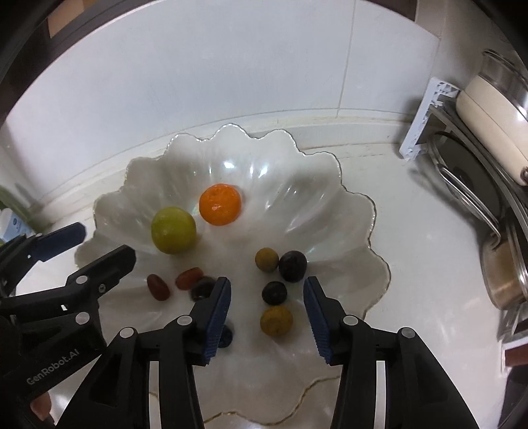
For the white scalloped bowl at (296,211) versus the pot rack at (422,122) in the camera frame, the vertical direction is down.
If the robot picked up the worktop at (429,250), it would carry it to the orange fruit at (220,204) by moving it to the left in the frame.
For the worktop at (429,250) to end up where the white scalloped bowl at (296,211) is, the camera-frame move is 0.185 m left, 0.048 m up and 0.006 m forward.
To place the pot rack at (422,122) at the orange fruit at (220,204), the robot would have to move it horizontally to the left in the image.
